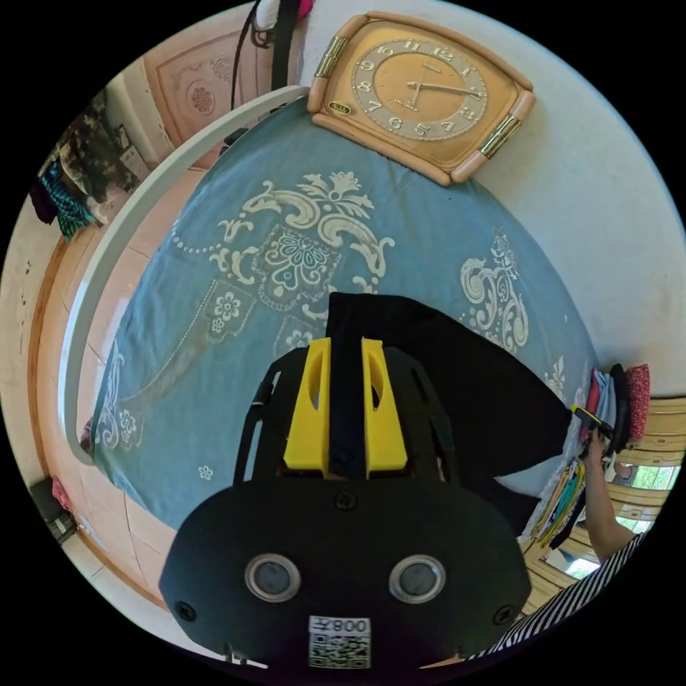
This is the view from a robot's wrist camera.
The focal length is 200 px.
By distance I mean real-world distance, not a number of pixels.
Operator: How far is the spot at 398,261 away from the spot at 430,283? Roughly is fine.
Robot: 8 centimeters
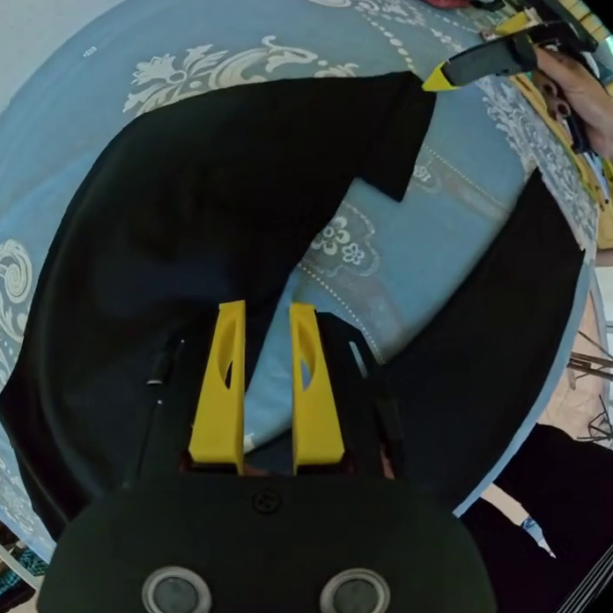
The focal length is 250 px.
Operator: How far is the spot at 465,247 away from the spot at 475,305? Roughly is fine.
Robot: 7 centimeters
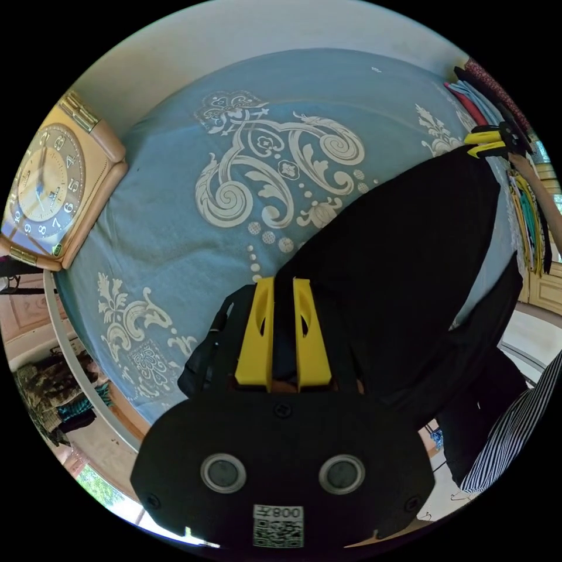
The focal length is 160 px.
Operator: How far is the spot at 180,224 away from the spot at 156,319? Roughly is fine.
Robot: 16 centimeters
